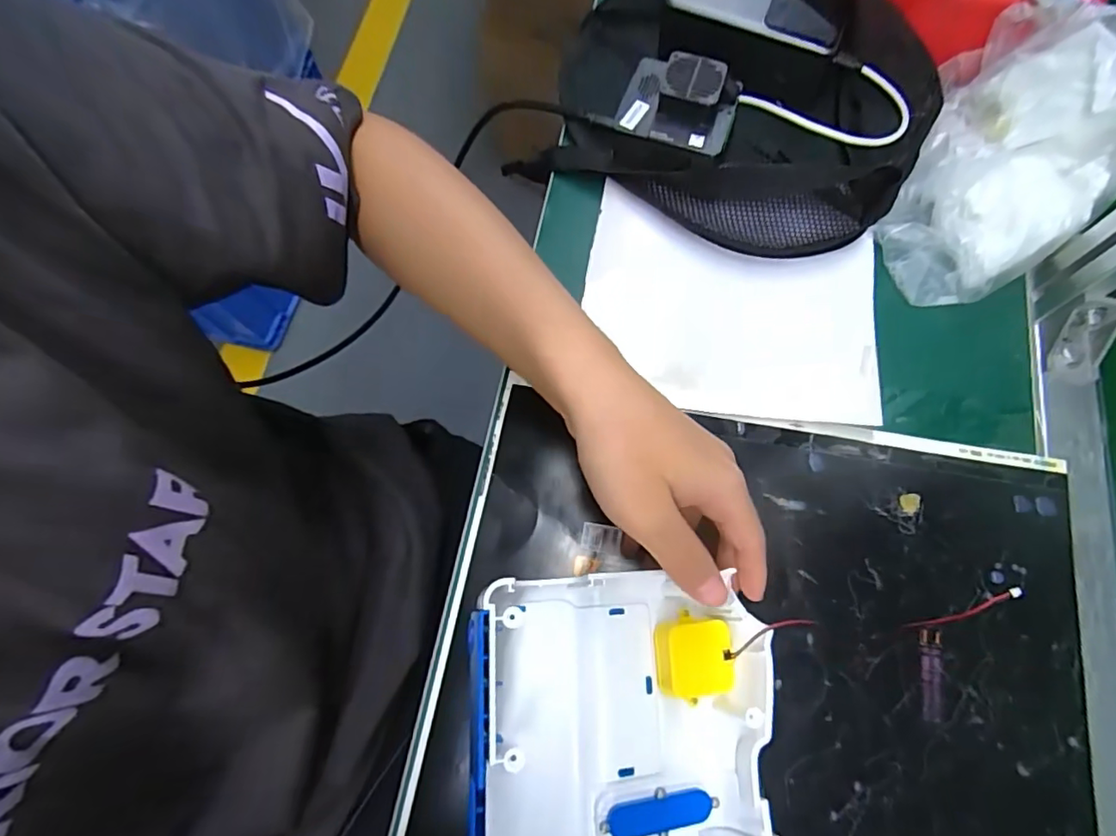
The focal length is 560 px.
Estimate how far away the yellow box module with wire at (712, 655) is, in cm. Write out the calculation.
Opposite edges: (657, 626), (1018, 599)
Actual size ≈ 19.7 cm
Size in pixels = sqrt((1018 - 657)^2 + (626 - 599)^2) = 362 px
Depth = focal length * actual size / size in pixels = 560 * 19.7 / 362 = 30.5 cm
